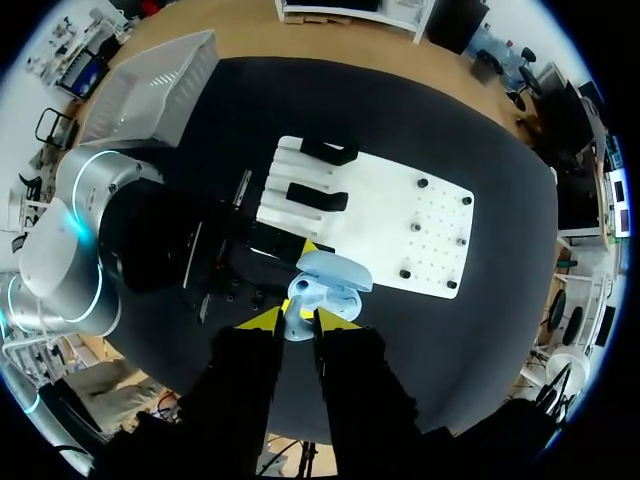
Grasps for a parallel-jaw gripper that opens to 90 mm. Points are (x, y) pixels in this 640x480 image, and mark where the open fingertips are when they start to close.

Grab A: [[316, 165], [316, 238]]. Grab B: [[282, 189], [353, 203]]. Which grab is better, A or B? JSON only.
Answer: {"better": "B", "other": "blocked"}

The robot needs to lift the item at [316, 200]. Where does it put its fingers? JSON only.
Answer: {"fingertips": [[280, 191], [352, 211]]}

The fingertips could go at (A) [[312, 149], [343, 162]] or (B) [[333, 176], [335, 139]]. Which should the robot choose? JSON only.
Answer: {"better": "B", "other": "too_narrow"}

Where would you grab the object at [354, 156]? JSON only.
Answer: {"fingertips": [[324, 171], [331, 141]]}

